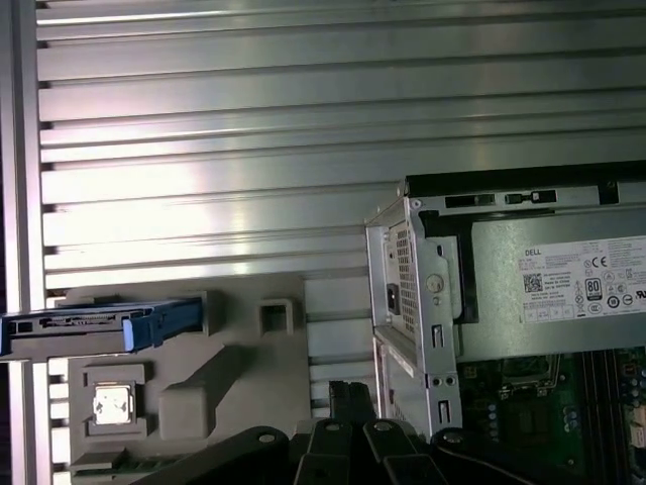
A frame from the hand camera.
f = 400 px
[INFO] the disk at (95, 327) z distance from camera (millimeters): 216
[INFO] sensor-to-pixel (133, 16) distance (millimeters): 383
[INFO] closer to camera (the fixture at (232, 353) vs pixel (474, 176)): pixel (474, 176)
